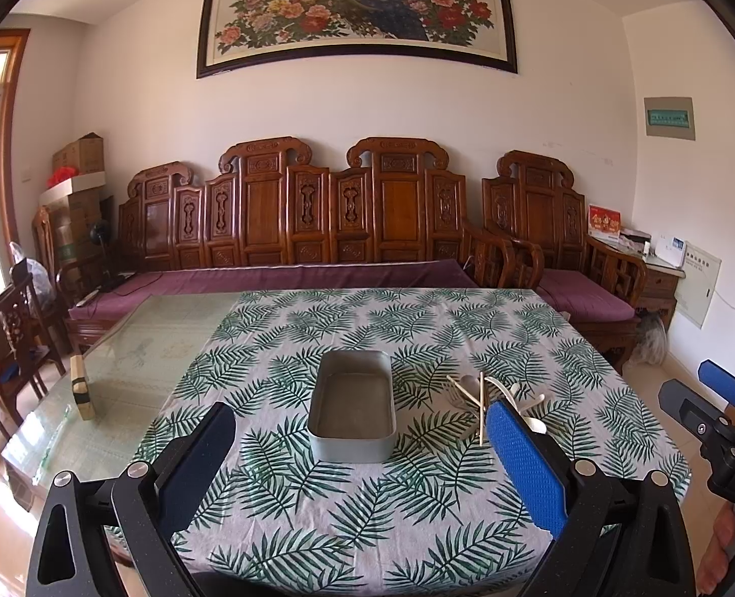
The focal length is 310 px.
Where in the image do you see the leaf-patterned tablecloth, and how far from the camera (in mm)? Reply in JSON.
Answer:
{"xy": [412, 482], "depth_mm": 359}

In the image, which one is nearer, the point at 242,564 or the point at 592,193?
the point at 242,564

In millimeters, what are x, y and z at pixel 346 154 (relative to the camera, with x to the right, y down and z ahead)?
(-108, -761, 1514)

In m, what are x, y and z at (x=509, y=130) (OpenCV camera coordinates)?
(0.802, -0.958, 1.436)

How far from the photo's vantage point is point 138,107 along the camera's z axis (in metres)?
1.296

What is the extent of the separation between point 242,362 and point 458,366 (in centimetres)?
44.6

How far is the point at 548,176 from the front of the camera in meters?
1.479

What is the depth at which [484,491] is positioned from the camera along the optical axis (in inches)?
13.23

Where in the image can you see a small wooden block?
[80,386]

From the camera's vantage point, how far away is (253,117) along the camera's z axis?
1413 millimetres

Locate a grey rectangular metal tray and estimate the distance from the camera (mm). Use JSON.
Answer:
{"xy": [352, 412], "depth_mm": 485}

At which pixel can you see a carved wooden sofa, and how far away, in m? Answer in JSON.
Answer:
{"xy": [311, 235], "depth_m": 1.554}

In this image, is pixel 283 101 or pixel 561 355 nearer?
pixel 561 355

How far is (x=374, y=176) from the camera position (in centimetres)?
150.6

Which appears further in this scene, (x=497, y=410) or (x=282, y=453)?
(x=282, y=453)

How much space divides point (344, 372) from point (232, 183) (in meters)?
1.392

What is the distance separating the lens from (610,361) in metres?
1.178

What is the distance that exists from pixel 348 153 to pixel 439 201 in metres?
0.529

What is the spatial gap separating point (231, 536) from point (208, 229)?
1.614 metres

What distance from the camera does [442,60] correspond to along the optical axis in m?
1.295

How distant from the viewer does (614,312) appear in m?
1.054

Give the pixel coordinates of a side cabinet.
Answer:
[665, 280]
